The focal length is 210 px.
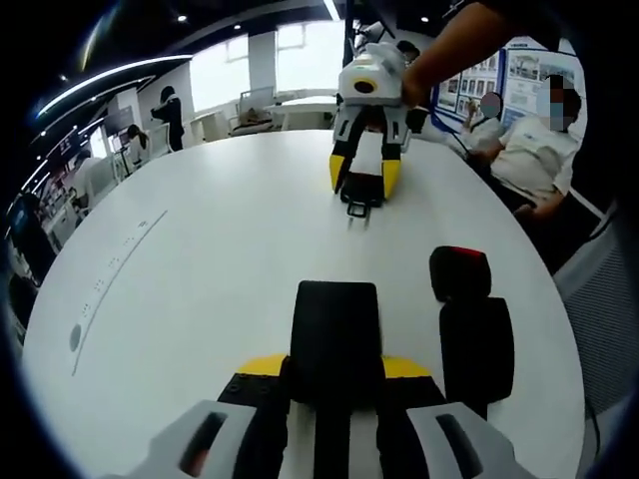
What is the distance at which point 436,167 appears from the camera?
0.363m

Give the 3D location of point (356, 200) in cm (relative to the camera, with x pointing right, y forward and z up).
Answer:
(3.2, 23.7, 6.6)

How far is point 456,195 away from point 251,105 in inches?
110.54

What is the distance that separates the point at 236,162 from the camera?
38.0cm

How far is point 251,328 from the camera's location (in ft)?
0.460

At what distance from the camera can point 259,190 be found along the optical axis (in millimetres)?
283

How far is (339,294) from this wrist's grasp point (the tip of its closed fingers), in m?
0.038

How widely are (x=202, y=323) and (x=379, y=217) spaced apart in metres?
0.208

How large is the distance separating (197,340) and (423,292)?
185 mm

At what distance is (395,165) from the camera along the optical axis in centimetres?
22.5

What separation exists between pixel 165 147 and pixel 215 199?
2815 millimetres

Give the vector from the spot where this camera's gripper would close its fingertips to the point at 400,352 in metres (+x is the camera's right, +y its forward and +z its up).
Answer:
(0.045, 0.012, -0.007)

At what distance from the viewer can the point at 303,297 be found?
115mm

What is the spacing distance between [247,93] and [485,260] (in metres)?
3.016

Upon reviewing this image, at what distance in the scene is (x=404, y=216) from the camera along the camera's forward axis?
0.773ft

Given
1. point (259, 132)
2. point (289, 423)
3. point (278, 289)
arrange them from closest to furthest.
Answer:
point (289, 423), point (278, 289), point (259, 132)

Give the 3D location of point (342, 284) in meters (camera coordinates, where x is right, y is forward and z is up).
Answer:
(0.008, 0.120, -0.016)

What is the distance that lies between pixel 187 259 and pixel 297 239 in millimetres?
122

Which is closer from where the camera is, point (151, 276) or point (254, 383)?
point (254, 383)

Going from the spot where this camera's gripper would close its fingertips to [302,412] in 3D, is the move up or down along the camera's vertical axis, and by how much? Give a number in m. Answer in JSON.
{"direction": "down", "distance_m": 0.034}

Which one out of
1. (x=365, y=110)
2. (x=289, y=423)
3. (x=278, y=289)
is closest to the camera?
(x=289, y=423)

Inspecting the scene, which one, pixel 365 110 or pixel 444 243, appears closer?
pixel 444 243

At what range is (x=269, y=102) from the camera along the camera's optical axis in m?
2.088

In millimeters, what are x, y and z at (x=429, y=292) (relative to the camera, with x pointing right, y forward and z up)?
(84, 161, -30)

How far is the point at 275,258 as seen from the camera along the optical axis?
18.8 cm

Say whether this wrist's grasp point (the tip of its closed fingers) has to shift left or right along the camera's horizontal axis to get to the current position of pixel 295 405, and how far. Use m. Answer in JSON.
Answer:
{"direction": "left", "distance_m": 0.024}

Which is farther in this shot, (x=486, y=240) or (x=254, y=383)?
(x=486, y=240)
